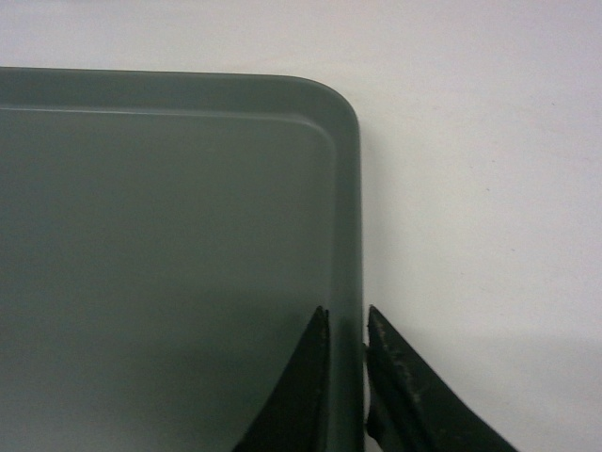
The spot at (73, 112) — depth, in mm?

Roughly 177 millimeters.

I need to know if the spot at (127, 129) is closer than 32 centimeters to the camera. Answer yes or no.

Yes

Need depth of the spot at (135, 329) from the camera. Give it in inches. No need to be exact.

Its depth is about 4 inches.

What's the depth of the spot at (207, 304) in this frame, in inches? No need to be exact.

The depth is 5 inches.

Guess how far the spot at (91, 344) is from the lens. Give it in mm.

Looks like 111 millimeters.

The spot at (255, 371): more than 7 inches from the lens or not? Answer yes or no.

No

